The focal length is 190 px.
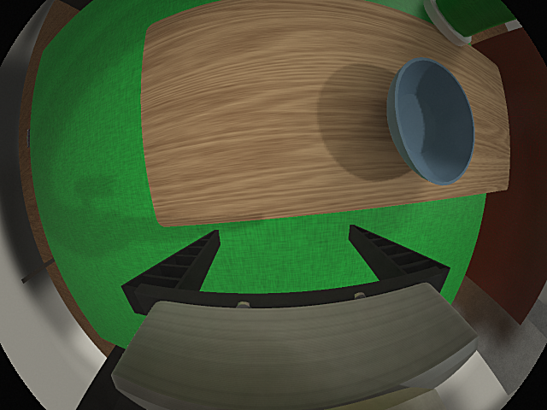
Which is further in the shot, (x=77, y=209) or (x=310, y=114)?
(x=77, y=209)

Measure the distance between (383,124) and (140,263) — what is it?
0.319 m

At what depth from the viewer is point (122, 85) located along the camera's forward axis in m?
0.138

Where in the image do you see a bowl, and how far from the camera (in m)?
[431,120], 0.142 m

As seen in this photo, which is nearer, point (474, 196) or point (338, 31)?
point (338, 31)

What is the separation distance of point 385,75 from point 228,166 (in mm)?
180

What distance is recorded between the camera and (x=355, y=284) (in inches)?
7.80

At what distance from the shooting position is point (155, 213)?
0.579 feet

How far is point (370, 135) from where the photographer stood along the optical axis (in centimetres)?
15.4

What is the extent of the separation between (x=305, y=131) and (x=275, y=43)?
9.3 centimetres

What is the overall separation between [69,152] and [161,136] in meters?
0.189

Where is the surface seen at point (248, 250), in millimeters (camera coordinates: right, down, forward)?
(-25, 46, 186)

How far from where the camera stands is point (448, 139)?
0.136 metres

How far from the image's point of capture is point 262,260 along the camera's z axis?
0.189m

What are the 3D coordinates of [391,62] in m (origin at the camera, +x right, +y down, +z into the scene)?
(0.123, -0.147, 0.131)

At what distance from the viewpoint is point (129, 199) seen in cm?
17.3

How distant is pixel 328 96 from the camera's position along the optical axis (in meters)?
0.146
